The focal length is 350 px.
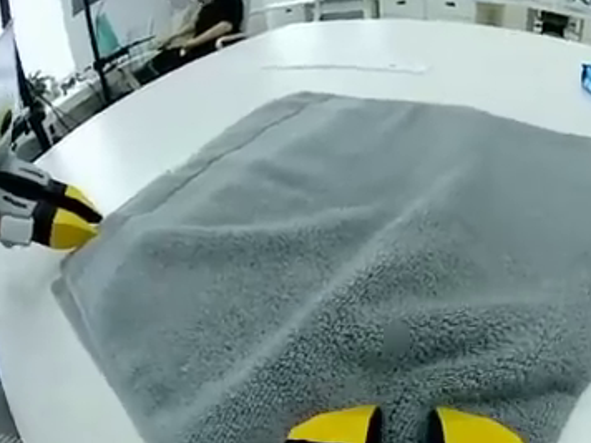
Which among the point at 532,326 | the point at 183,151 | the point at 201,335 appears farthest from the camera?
the point at 183,151

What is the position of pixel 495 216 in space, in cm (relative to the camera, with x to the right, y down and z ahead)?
(10.1, -0.4, 15.7)

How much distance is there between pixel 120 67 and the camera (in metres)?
1.83

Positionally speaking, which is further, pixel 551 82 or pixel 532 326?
pixel 551 82

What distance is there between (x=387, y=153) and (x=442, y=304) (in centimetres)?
15.4

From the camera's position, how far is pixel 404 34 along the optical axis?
2.311 ft

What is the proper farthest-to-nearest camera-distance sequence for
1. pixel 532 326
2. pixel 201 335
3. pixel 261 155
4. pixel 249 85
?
pixel 249 85 > pixel 261 155 > pixel 201 335 > pixel 532 326

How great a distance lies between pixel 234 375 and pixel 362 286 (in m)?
0.06

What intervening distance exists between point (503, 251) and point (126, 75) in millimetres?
2277

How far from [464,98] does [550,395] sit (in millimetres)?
340

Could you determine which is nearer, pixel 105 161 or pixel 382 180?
pixel 382 180

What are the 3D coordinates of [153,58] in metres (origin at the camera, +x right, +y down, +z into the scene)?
(-1.099, -1.145, 2.205)

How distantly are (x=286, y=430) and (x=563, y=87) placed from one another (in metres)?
0.51

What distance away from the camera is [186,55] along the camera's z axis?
2203 mm

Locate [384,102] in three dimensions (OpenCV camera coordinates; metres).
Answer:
(0.087, -0.126, 0.342)

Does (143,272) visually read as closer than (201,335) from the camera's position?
No

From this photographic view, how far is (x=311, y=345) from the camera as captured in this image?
0.12 metres

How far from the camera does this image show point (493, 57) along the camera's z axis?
48.2cm

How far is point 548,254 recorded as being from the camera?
13.3cm

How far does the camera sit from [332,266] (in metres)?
0.16

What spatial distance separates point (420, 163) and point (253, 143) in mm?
157

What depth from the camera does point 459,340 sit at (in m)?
0.11

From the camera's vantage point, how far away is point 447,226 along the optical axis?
15.3cm
